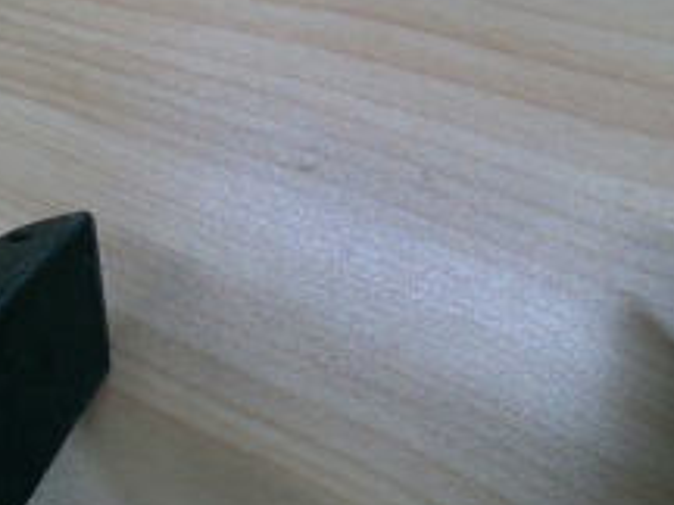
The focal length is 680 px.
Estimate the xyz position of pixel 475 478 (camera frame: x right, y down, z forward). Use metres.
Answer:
(0.019, 0.032, 0.096)

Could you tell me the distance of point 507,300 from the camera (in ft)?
0.35

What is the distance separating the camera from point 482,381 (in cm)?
10.2

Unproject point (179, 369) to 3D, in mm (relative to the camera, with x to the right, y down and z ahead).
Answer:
(-24, 17, 102)

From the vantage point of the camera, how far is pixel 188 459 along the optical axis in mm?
97

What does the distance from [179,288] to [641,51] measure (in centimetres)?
9.4

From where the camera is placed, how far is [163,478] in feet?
0.32

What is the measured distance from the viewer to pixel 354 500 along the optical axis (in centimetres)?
9.5

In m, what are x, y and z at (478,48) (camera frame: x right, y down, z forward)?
(0.027, -0.038, 0.126)

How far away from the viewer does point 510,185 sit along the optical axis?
0.12 m

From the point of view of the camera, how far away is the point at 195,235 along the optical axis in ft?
0.36

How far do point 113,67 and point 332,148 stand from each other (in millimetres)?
44

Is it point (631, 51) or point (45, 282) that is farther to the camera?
point (631, 51)

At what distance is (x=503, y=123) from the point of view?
0.392 feet

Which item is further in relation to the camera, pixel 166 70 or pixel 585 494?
pixel 166 70

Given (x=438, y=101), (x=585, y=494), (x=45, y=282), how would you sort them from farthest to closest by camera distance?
(x=438, y=101)
(x=585, y=494)
(x=45, y=282)

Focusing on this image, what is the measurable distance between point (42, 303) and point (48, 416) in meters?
0.01

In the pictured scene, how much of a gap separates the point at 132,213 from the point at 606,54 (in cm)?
9.1

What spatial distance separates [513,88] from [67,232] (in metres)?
0.08

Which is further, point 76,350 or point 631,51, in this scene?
point 631,51

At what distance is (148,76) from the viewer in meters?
0.12

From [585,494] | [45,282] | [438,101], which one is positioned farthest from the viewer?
[438,101]

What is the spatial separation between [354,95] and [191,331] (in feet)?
0.17
